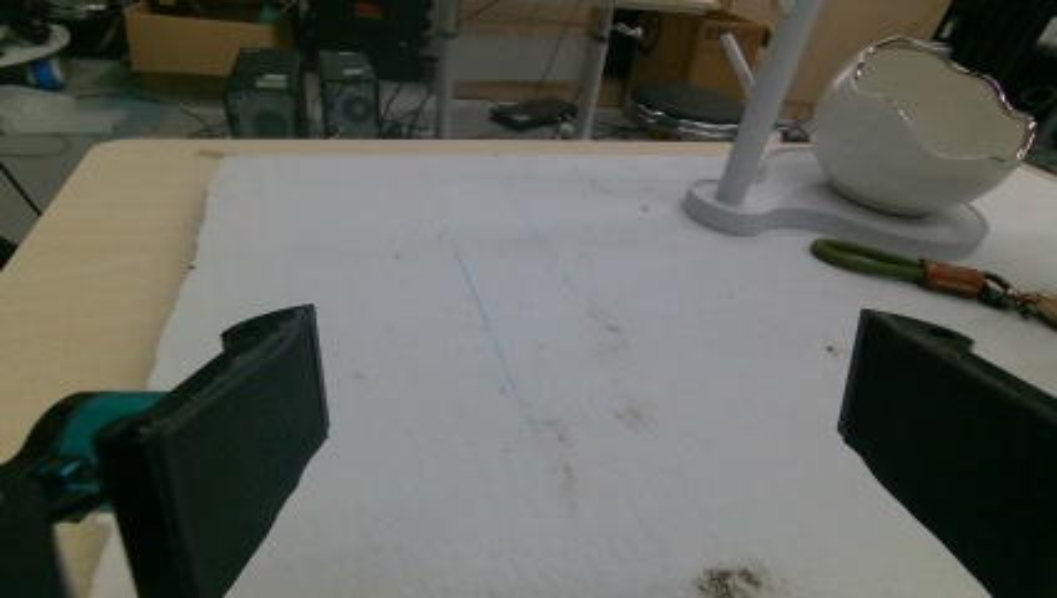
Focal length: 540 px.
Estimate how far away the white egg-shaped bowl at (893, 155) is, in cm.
35.7
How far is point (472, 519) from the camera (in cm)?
17.9
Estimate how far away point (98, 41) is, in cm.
237.2
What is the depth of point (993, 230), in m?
0.439
